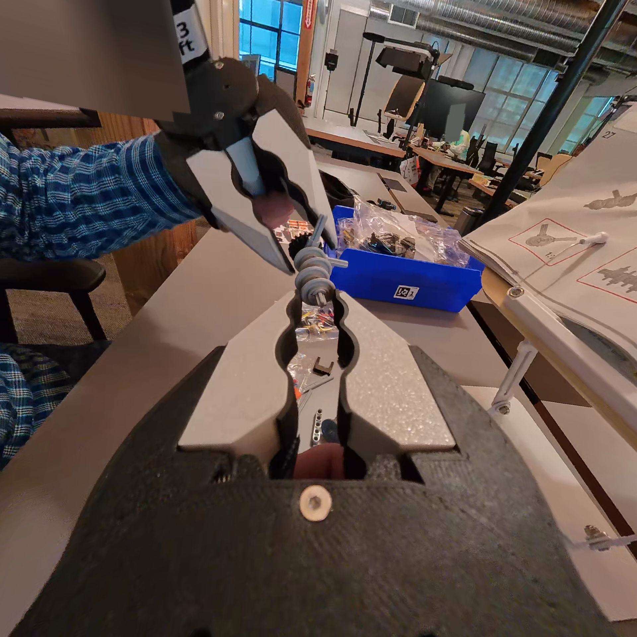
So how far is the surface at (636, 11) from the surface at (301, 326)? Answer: 634.4 cm
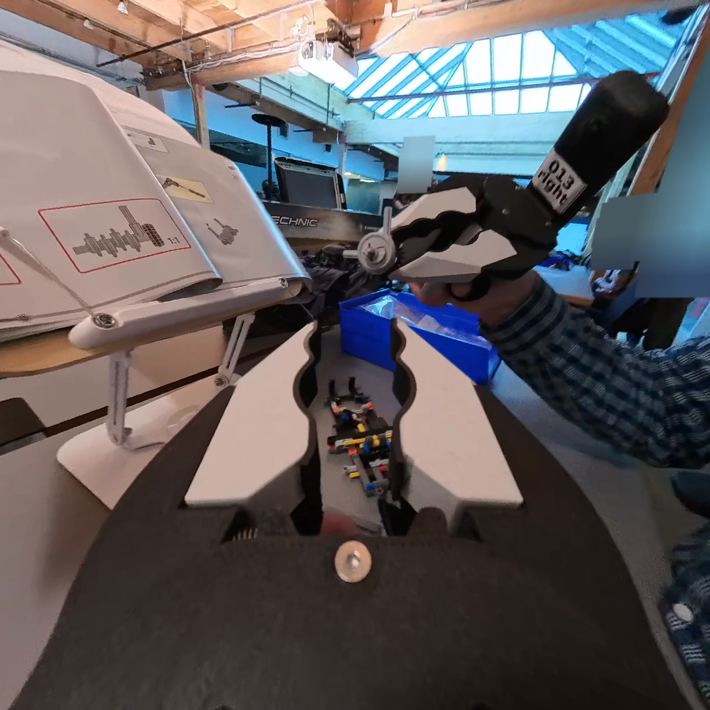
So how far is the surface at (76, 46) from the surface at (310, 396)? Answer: 816.4 cm
